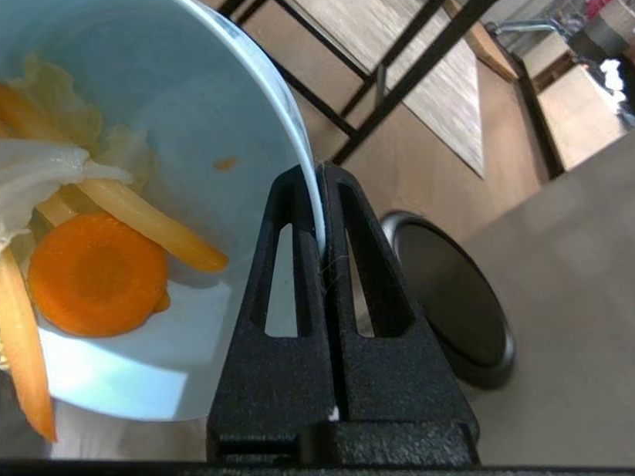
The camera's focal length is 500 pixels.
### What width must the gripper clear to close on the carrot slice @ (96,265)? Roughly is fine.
I'd say 4 cm.

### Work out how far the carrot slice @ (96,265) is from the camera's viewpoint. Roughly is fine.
Looks like 15 cm.

